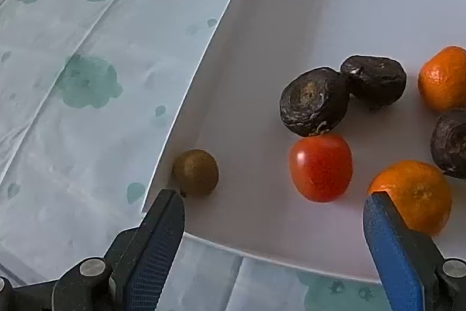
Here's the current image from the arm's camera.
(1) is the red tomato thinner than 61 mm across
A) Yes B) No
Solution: A
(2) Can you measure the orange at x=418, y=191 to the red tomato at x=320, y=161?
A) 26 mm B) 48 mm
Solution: B
